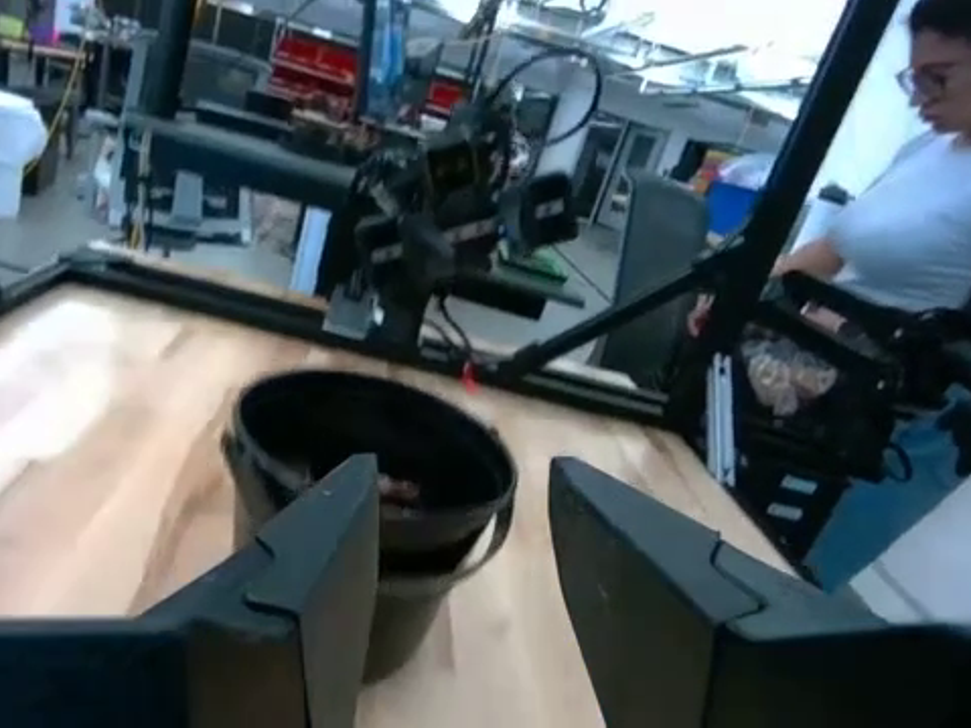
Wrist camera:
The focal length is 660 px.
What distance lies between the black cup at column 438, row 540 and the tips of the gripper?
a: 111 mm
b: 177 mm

b

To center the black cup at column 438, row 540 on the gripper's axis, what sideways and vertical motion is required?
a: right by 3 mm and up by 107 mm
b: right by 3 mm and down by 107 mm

b

